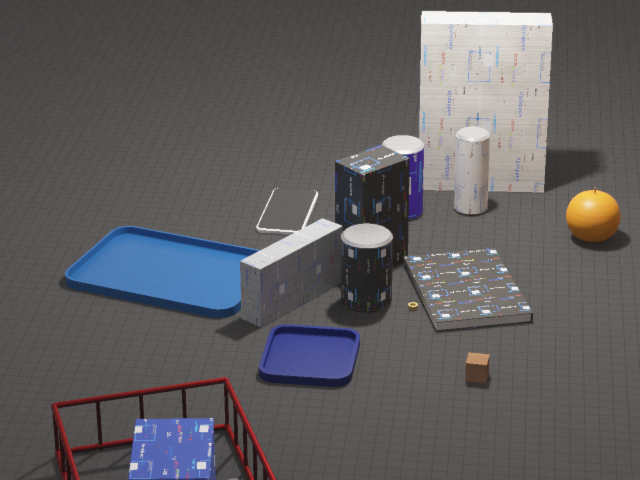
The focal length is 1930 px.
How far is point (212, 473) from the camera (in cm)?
230.8
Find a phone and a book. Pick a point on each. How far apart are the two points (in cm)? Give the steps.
Phone: pixel (287, 211), depth ≈ 305.2 cm
Book: pixel (466, 289), depth ≈ 280.3 cm
Gap in the image plane ≈ 28.9 cm
Depth gap = 305.2 − 280.3 = 24.9 cm
Total distance = √(gap in the image plane² + depth gap²) = √(28.9² + 24.9²) = 38.1 cm
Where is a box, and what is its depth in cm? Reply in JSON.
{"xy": [290, 272], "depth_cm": 275.0}
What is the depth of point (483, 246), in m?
2.958
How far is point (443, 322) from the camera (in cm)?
272.1
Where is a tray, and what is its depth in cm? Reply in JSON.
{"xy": [163, 271], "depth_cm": 288.3}
